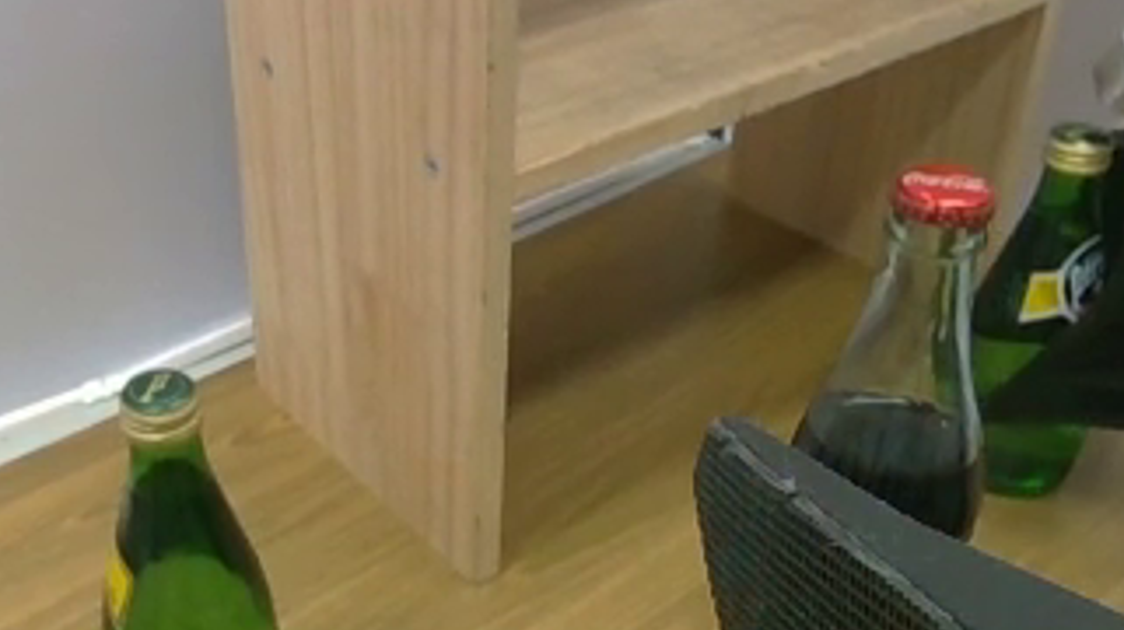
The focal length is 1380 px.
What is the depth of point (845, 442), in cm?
41.8
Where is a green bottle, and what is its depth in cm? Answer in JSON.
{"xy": [1045, 278], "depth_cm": 64.1}
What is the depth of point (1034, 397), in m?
0.641
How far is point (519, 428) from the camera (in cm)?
74.9
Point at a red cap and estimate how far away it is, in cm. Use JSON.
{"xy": [936, 194], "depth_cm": 37.7}
